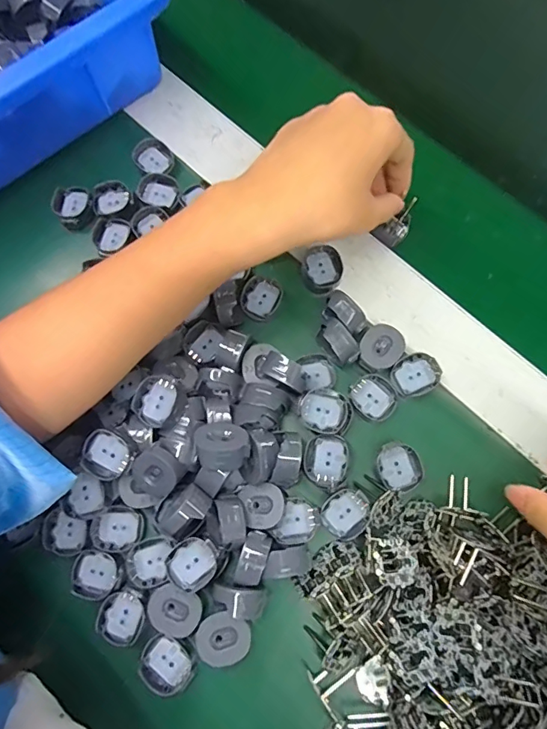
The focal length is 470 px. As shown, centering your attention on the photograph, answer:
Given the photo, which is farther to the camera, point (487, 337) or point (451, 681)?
point (487, 337)

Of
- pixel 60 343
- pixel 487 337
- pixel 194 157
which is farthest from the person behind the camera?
pixel 194 157

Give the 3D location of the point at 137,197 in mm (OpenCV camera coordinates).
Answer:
(-94, -116, 323)

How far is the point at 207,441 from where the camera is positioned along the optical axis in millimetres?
247

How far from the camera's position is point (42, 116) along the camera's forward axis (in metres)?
0.304

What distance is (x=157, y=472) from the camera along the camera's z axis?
24.8 cm

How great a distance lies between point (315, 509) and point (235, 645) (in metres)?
0.081

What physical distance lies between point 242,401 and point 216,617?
11.6cm

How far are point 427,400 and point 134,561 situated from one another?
195 mm

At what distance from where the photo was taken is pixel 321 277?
30.4 cm

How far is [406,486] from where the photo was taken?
268 millimetres

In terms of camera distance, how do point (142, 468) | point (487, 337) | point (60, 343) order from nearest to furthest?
point (60, 343), point (142, 468), point (487, 337)

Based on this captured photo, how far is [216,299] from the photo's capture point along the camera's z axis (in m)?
0.284

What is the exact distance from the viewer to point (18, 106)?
0.931 ft

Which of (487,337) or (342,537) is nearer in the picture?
(342,537)

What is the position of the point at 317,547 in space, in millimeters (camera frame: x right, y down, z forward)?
(25, 105, 268)

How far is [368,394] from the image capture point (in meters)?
0.282

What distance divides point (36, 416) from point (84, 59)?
0.218 meters

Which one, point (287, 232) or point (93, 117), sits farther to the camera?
point (93, 117)

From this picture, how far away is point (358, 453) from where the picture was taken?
28.5 cm

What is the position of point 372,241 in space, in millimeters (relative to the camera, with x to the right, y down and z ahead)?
(66, -83, 315)

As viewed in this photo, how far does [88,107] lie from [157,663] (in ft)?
1.156

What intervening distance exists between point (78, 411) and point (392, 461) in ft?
0.579
